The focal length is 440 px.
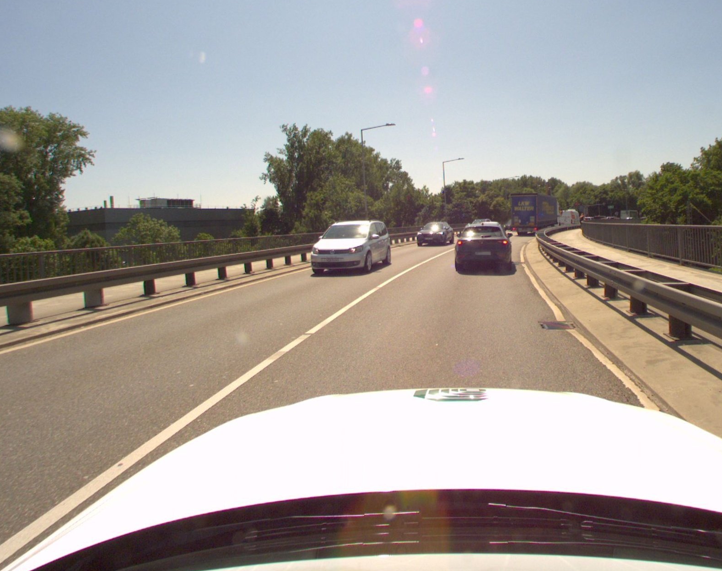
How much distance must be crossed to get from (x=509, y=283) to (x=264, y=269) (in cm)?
850

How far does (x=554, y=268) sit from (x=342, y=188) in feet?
228

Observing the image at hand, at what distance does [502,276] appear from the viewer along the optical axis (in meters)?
11.7

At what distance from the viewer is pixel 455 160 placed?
50224mm

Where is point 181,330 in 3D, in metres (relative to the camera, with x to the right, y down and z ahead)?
(-2.53, 0.60, 7.31)

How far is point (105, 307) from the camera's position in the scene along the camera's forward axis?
30.3ft

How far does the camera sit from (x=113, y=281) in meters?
9.28

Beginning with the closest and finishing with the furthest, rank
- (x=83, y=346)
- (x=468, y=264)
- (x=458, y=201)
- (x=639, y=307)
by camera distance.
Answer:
(x=639, y=307), (x=83, y=346), (x=468, y=264), (x=458, y=201)

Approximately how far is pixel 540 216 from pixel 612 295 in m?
35.8

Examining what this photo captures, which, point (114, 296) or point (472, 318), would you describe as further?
point (114, 296)

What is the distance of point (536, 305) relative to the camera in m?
7.55

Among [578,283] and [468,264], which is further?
[468,264]

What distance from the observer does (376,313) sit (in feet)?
24.8

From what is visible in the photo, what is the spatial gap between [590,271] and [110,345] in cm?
726

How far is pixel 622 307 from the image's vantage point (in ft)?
20.5

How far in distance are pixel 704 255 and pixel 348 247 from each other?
9.52 metres

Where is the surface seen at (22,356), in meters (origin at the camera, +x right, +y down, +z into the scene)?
(-4.02, 0.78, 6.49)

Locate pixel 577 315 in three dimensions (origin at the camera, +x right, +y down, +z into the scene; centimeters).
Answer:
(326, 47, 634)

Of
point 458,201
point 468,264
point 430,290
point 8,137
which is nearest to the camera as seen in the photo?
point 430,290

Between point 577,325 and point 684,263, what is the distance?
260 inches

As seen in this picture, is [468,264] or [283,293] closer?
[283,293]

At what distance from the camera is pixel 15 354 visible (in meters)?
6.42

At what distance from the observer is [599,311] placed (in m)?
6.27
